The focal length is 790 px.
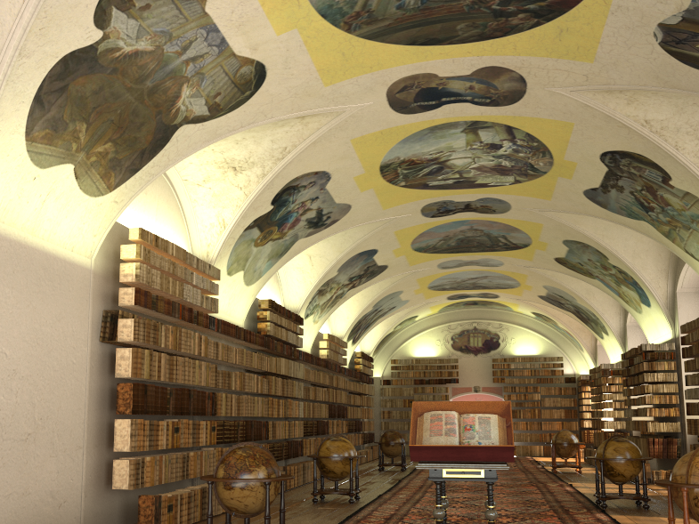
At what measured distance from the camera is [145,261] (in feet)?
41.4

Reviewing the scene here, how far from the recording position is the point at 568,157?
16851mm

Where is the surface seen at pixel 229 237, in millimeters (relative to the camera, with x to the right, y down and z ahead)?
(-2515, -500, 16457)

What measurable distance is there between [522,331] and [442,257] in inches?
542

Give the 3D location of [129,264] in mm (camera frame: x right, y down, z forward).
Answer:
(-3481, 42, 12379)

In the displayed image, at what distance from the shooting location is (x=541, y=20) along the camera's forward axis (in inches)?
457

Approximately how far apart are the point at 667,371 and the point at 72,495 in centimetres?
1785

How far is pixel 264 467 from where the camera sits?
10.3 metres

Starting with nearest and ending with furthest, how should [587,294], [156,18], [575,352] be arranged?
1. [156,18]
2. [587,294]
3. [575,352]

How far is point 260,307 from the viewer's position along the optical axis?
20.1 meters

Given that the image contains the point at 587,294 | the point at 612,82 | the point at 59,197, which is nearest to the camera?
the point at 59,197

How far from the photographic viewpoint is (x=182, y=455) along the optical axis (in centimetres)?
1377

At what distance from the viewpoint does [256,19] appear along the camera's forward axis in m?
10.7

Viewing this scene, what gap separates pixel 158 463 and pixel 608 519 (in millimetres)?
7739

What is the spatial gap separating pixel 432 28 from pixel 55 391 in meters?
7.57

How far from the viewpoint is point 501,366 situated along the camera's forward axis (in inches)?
1543

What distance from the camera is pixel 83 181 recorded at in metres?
11.0

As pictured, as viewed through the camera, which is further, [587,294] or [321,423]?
[587,294]

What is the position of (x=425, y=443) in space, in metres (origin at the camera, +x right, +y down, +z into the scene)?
(0.92, 2.21, 9.55)

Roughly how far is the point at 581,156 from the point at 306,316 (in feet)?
36.9

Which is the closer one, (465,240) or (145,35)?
(145,35)

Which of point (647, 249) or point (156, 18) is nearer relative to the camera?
point (156, 18)

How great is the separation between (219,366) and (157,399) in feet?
16.1
